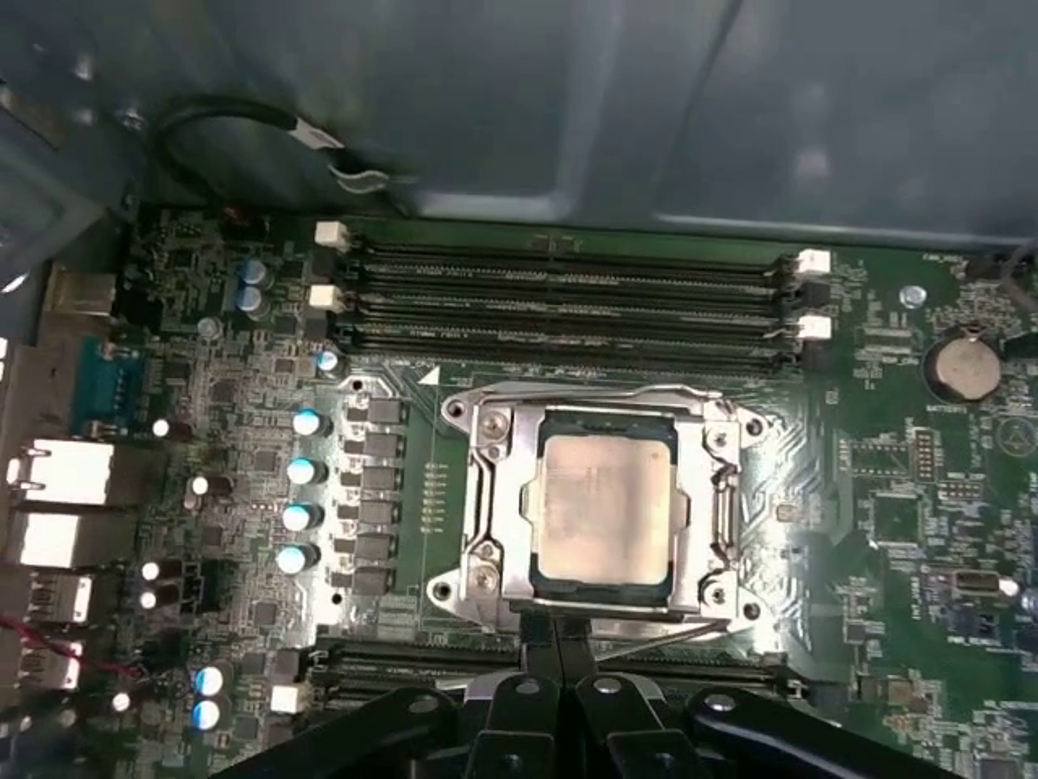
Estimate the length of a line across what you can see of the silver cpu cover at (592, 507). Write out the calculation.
True span: about 8.2 cm
Opposite edges: (466, 504), (739, 512)
Span in pixels = sqrt((739 - 466)^2 + (512 - 504)^2) = 273 px
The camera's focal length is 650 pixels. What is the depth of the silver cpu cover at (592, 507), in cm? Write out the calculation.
Distance = focal length * true span / span in pixels = 650 * 8.2 / 273 = 19.5 cm
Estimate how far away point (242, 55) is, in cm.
14.2
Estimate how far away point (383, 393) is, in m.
0.204
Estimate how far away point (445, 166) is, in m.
0.189
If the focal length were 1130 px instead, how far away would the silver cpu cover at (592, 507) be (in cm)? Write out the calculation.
Distance = focal length * true span / span in pixels = 1130 * 8.2 / 273 = 33.9 cm
